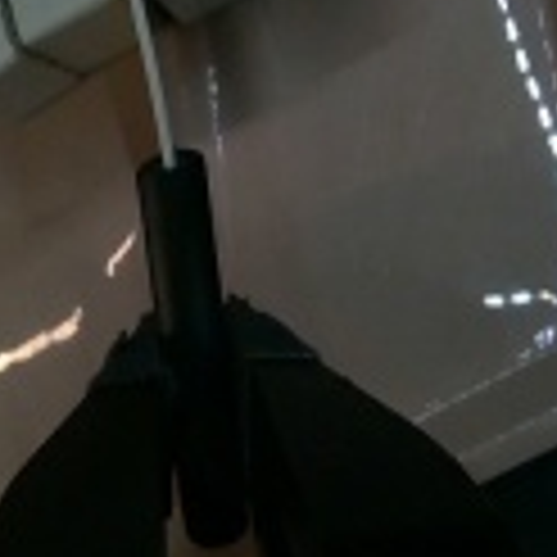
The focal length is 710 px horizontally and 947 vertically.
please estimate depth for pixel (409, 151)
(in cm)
17.8cm

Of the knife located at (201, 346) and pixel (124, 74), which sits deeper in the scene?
Pixel (124, 74)

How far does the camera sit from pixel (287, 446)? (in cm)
9.5cm

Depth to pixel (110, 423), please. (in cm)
9.8cm

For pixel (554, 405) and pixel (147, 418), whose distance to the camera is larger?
Pixel (554, 405)

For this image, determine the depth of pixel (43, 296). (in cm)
18.6cm

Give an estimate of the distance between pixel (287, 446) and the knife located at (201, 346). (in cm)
3.1cm

